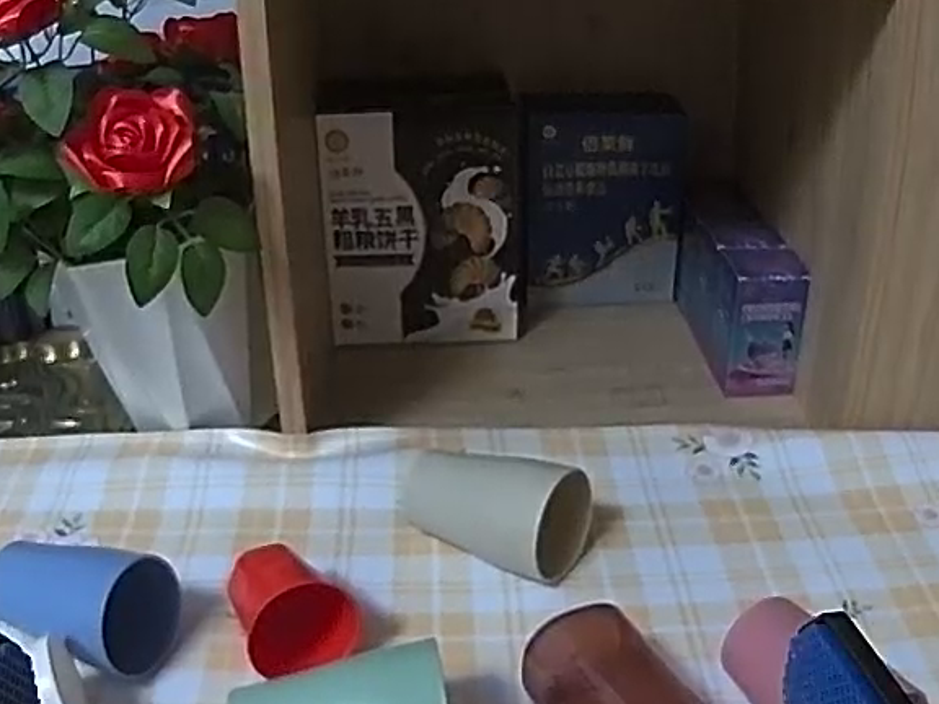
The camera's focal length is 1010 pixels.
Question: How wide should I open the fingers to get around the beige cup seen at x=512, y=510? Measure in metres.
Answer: roughly 0.064 m

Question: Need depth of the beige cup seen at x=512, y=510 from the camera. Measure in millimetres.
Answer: Somewhere near 587 mm.

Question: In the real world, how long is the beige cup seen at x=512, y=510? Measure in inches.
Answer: Best guess, 4.8 in.

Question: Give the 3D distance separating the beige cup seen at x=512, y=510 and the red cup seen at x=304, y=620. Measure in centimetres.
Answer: Somewhere around 13.8 cm.

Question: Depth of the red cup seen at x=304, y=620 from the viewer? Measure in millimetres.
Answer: 545 mm from the camera.

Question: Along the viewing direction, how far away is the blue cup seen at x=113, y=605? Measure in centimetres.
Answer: The depth is 53.5 cm.

